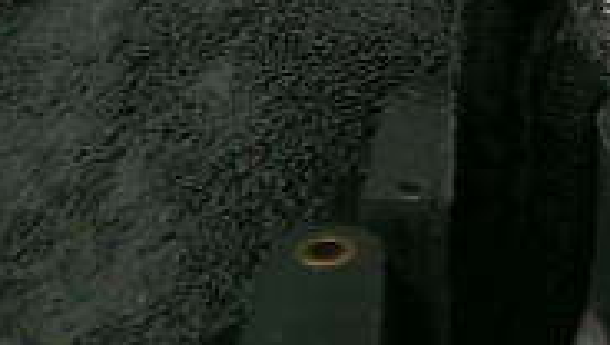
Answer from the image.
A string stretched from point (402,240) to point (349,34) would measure 4.8 centimetres.
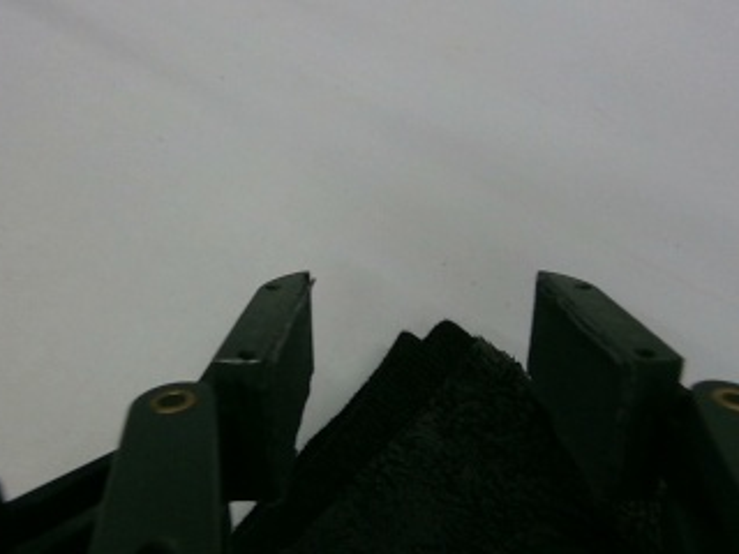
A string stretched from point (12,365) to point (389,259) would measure 10.3 centimetres.
